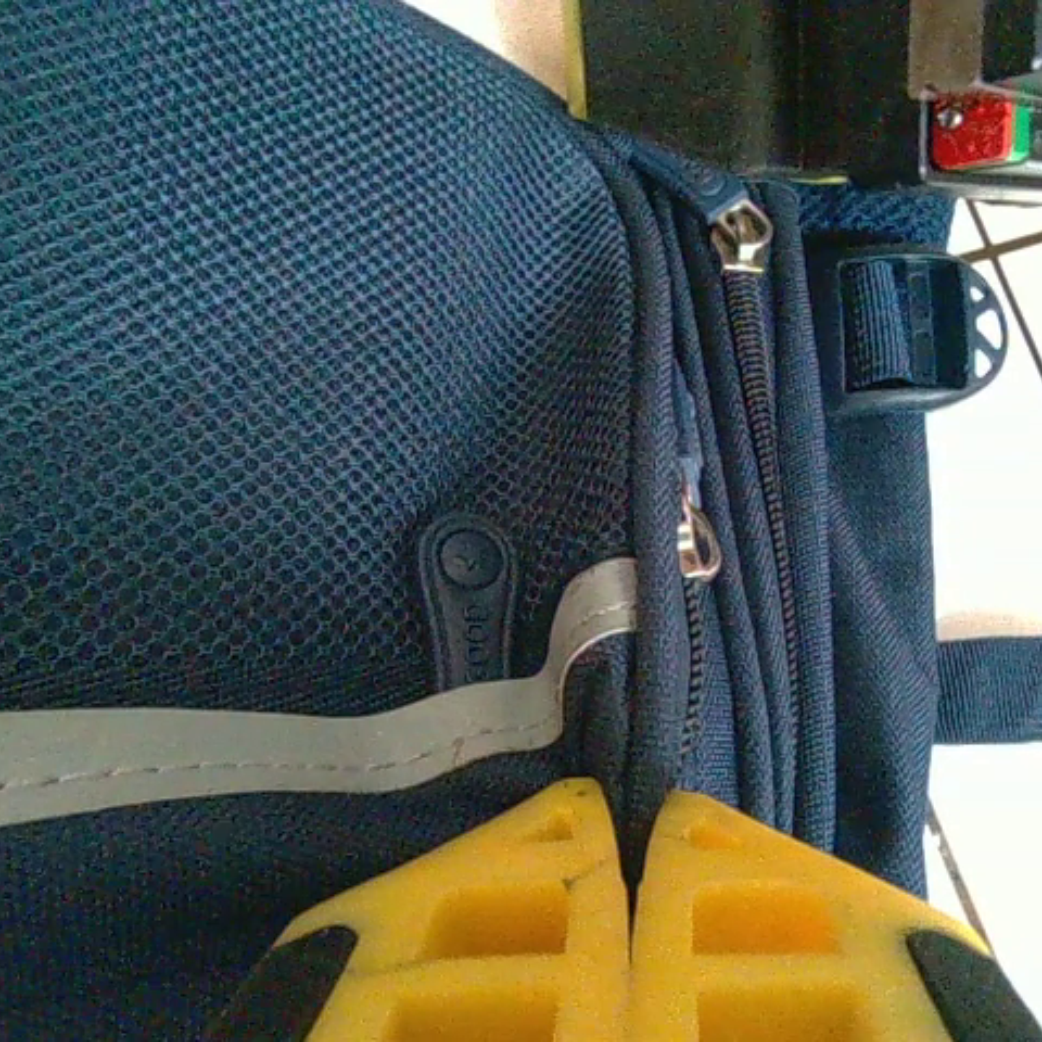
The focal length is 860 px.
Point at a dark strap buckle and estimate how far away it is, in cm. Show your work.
Pixel: (908, 341)
Opposite edges: (903, 249), (917, 409)
Span in pixels = √((917 - 903)² + (409 - 249)²) = 161 px
True span ≈ 2.9 cm
Depth = focal length · true span / span in pixels = 860 · 2.9 / 161 = 15.5 cm
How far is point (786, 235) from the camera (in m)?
0.145
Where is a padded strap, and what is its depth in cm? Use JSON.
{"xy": [1010, 689], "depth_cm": 19.8}
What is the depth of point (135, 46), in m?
0.104
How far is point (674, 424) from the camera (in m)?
0.114
